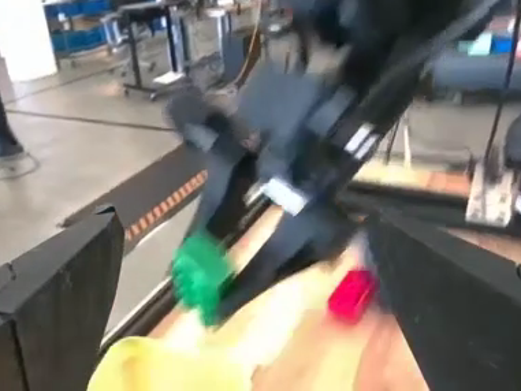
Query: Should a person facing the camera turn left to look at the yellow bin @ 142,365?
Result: no
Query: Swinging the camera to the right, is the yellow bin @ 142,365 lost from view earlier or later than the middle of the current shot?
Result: earlier
